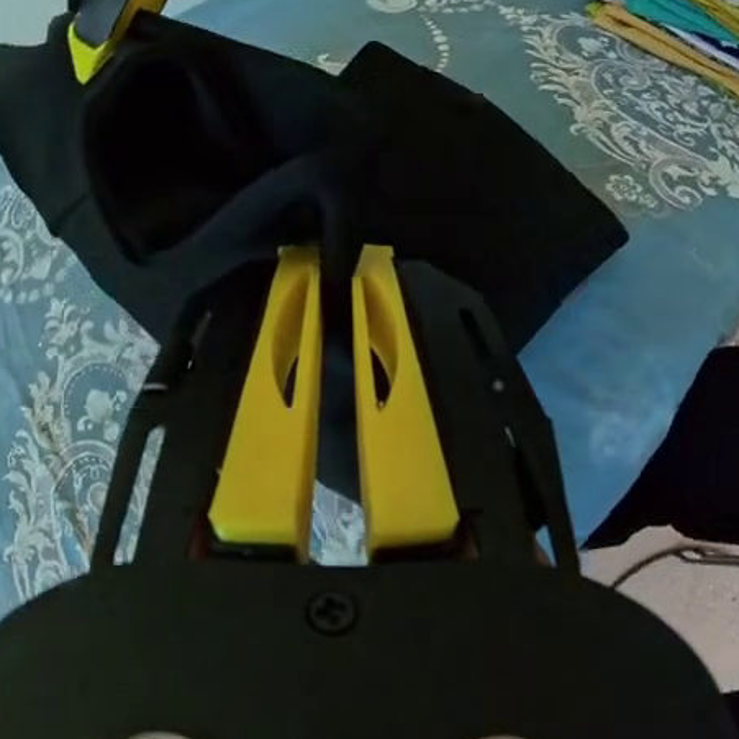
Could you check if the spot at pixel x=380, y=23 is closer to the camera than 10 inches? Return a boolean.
False
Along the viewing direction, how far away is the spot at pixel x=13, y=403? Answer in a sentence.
The camera is separated from the spot at pixel x=13, y=403 by 18.8 inches.
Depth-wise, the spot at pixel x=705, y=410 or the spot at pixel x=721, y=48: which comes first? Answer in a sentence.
Of the two, the spot at pixel x=705, y=410 and the spot at pixel x=721, y=48, the one nearest the camera is the spot at pixel x=705, y=410.
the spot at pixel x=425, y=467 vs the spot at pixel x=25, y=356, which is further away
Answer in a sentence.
Comparing the spot at pixel x=25, y=356 and the spot at pixel x=425, y=467, the more distant object is the spot at pixel x=25, y=356.
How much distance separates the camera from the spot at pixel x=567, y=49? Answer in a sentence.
The camera's distance to the spot at pixel x=567, y=49 comes out to 22.0 inches.
